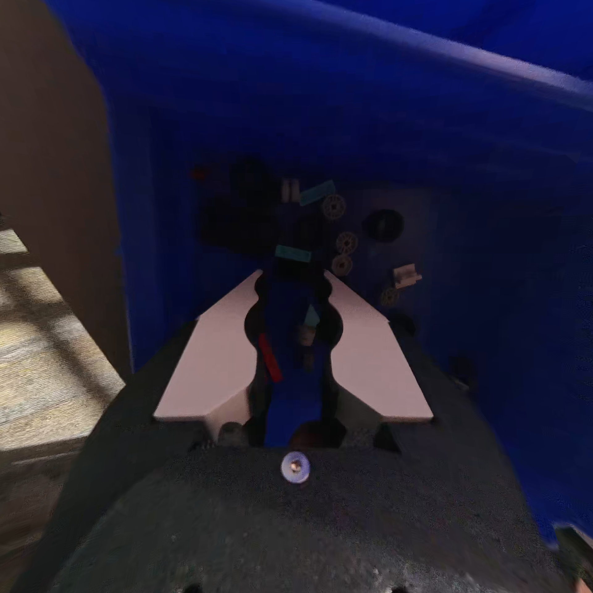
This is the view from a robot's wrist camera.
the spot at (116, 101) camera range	9 centimetres
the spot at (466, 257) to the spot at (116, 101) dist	22 centimetres
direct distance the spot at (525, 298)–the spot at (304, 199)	19 centimetres
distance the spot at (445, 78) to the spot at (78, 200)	18 centimetres
